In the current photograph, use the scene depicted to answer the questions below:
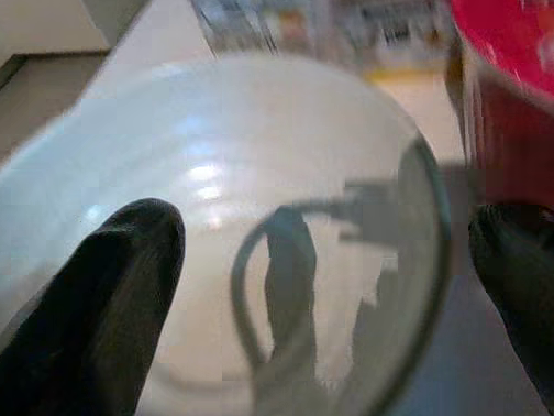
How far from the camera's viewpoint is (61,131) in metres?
0.17

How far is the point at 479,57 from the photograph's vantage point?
0.379 feet

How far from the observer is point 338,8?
176mm

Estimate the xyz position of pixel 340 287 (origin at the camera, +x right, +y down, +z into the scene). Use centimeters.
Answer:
(2.1, 2.7, 15.2)

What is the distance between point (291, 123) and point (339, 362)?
9.2 centimetres

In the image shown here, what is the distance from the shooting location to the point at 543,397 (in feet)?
0.26

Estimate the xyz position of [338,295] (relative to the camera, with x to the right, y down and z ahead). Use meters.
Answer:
(0.020, 0.029, 0.150)

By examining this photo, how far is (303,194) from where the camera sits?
175 mm

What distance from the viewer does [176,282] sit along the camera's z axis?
0.330 ft

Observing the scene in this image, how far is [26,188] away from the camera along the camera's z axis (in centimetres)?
16.3

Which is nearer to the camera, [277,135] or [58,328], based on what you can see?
[58,328]

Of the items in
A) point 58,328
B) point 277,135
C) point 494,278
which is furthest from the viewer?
point 277,135

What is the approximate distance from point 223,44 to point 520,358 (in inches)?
6.64

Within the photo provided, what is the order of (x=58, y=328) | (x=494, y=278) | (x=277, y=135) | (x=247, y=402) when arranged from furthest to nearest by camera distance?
(x=277, y=135) → (x=247, y=402) → (x=494, y=278) → (x=58, y=328)

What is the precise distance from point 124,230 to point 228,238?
97 millimetres

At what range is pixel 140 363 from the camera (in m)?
0.08

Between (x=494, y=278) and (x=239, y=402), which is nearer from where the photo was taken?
(x=494, y=278)

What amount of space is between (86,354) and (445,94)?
0.612 feet

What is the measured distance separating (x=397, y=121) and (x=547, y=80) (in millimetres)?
51

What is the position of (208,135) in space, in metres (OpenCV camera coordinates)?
(-0.028, -0.030, 0.184)

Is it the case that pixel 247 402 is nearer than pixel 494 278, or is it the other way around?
pixel 494 278

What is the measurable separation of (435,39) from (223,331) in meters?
0.14

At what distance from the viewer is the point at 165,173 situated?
0.18m
